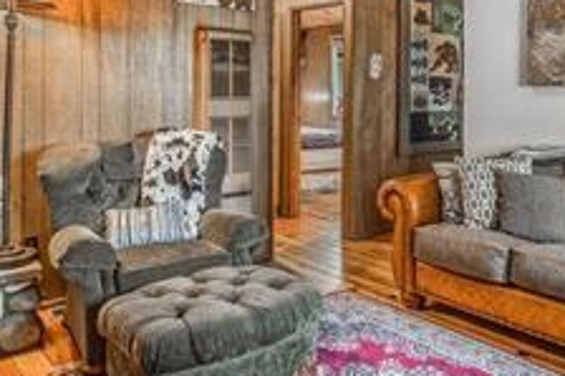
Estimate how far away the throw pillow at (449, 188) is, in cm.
338.4
